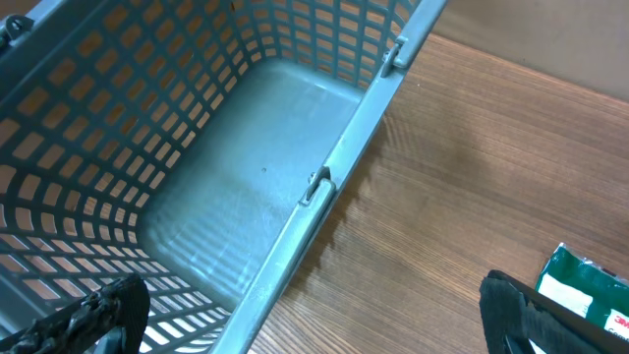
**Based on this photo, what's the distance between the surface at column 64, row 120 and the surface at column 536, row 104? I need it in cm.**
62.0

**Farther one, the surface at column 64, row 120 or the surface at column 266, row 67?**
surface at column 266, row 67

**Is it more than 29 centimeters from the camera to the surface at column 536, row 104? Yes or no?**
Yes.

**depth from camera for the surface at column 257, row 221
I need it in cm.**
44.5

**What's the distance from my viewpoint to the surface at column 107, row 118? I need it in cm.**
34.8

